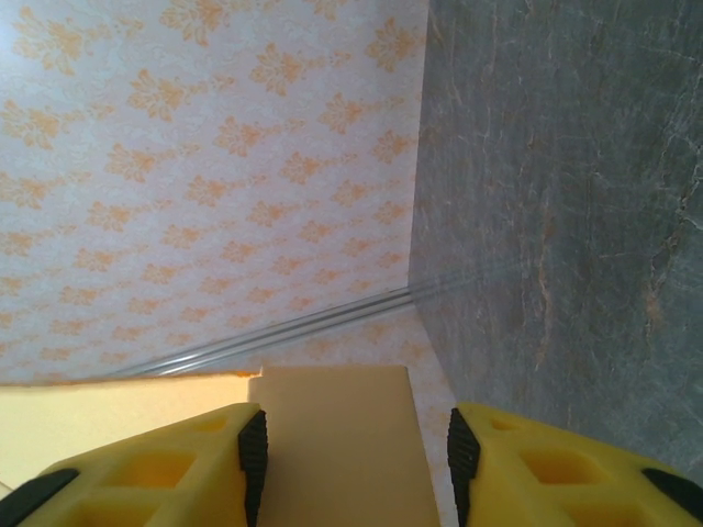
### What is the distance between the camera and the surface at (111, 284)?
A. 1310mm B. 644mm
B

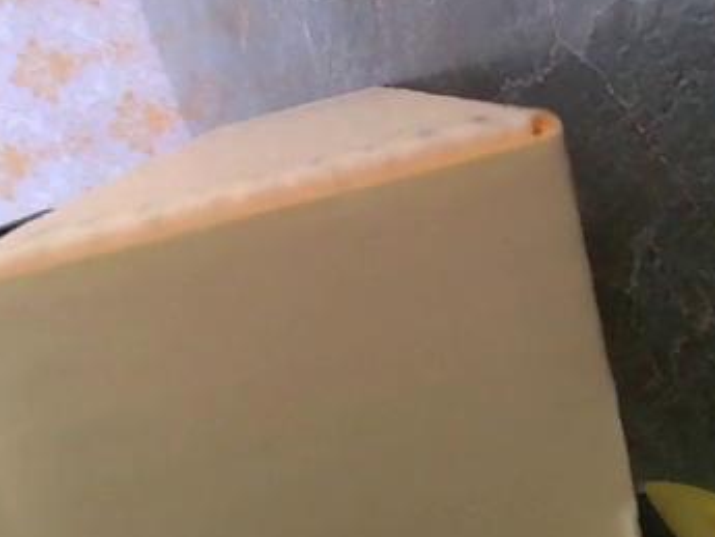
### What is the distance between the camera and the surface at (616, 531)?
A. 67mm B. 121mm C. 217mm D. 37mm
A

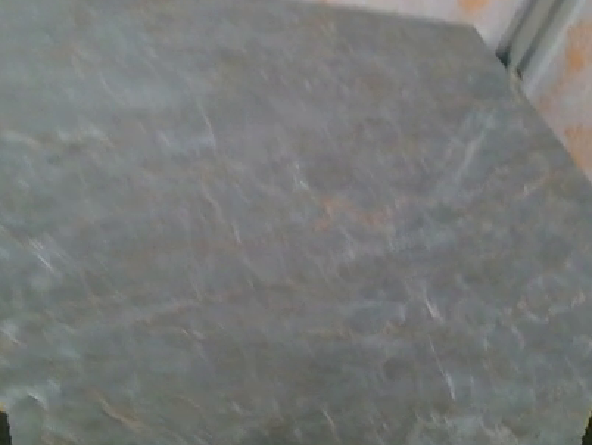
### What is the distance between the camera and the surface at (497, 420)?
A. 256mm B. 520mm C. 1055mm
A

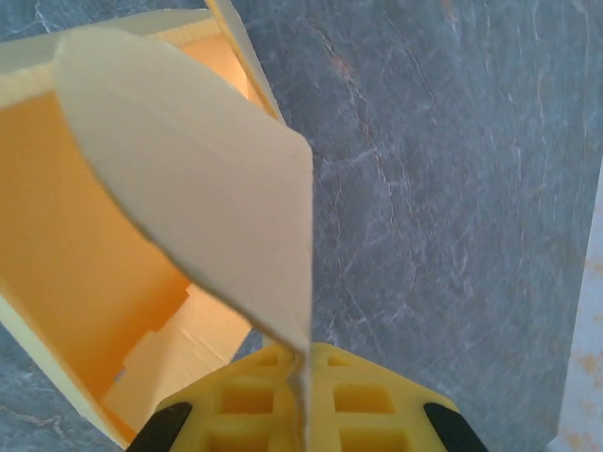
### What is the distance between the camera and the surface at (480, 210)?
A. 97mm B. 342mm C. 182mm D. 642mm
B

